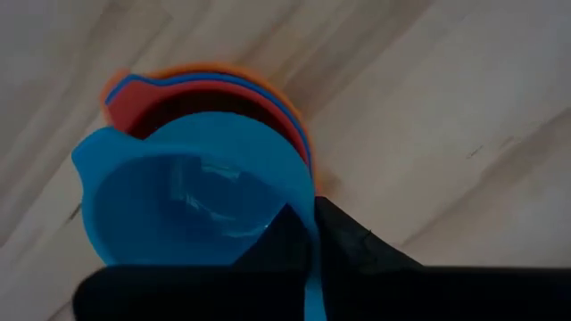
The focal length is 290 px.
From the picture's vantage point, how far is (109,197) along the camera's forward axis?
0.097 meters

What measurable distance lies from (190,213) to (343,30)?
0.120 metres

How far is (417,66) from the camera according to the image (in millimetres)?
162

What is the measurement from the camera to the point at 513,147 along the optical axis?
18.5 centimetres

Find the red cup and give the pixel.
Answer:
(143, 94)

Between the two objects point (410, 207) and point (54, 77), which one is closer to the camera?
point (54, 77)

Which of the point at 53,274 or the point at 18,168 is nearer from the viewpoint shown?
the point at 18,168

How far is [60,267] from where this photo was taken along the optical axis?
19.6 centimetres

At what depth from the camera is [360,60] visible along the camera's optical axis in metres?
0.158

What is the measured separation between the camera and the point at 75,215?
7.14 inches

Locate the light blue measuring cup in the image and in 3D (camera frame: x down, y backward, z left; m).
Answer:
[193,205], at (0.019, -0.133, 0.043)

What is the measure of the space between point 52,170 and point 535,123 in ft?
0.978

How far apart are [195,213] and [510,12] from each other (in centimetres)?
19.5

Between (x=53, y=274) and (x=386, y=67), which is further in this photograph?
(x=53, y=274)

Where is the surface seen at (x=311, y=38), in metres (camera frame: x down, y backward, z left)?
(-0.066, -0.153, -0.013)

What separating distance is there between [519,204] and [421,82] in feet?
0.398

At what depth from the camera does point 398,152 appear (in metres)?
0.180

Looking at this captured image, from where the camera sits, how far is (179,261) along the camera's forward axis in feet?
0.391

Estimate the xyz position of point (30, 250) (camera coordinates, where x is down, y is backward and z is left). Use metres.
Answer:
(0.058, -0.189, 0.170)
